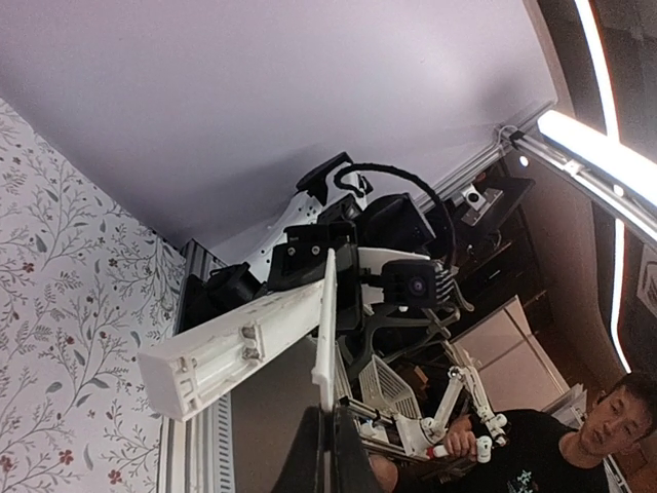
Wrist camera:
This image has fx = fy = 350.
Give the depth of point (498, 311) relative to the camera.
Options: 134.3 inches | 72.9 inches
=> 134.3 inches
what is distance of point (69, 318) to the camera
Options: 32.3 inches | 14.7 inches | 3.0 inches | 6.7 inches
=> 14.7 inches
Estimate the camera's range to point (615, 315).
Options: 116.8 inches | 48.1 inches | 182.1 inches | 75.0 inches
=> 116.8 inches
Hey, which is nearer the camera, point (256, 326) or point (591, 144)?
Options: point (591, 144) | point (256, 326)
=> point (256, 326)
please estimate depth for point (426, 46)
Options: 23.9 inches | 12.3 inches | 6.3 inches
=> 23.9 inches
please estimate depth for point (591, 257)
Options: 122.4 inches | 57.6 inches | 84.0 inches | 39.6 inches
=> 122.4 inches
